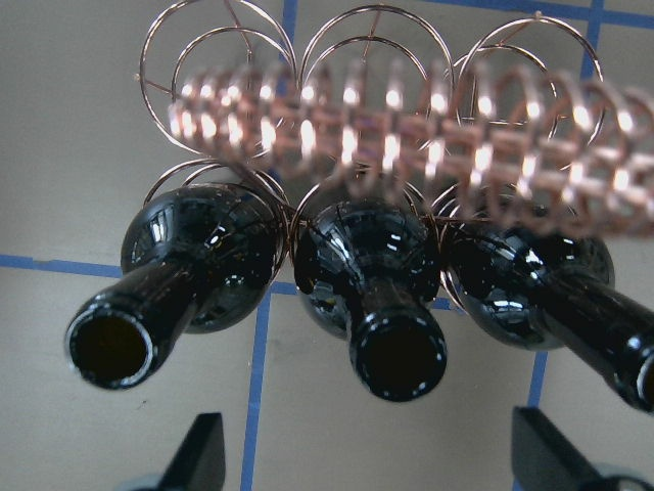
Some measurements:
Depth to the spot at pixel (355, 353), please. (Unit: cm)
13 centimeters

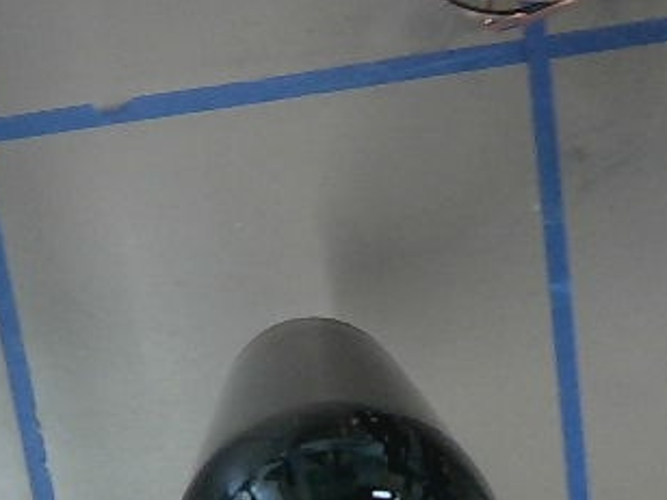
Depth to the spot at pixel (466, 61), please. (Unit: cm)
44 centimeters

